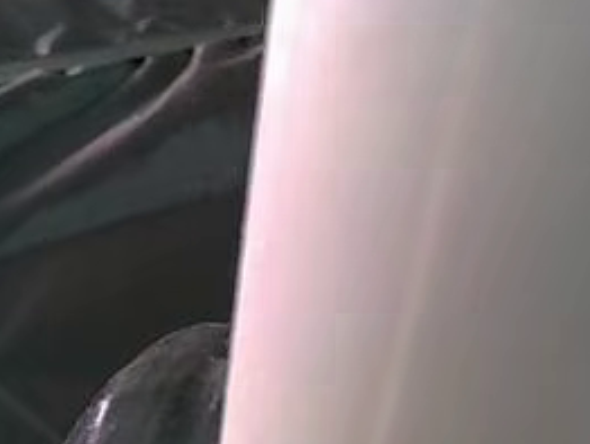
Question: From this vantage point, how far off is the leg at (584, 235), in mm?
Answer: 44 mm

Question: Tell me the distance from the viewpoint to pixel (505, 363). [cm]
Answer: 4.7 cm

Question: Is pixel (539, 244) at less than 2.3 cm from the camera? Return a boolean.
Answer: False

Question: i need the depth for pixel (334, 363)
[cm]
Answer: 5.2 cm

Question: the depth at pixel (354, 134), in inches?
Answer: 1.9 in

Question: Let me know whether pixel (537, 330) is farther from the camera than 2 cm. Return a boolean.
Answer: True

